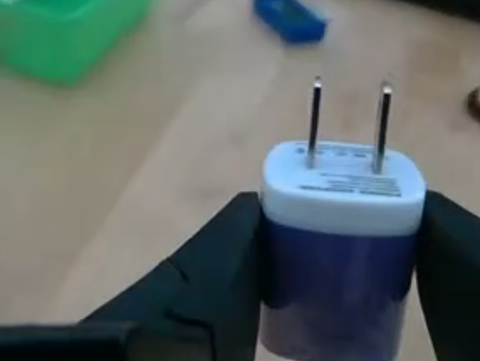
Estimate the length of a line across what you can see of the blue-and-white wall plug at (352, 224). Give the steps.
Real span ≈ 2.6 cm
Edge pixels: (263, 216), (416, 231)
Apparent span = sqrt((416 - 263)^2 + (231 - 216)^2) = 154 px
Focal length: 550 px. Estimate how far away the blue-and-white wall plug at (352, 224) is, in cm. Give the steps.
Distance from the camera = focal length * real span / apparent span = 550 * 2.6 / 154 = 9.3 cm
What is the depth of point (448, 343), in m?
0.09
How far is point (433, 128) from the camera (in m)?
0.37
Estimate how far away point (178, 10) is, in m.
0.43
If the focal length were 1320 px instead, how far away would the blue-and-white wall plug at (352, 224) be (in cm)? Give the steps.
Distance from the camera = focal length * real span / apparent span = 1320 * 2.6 / 154 = 22.3 cm
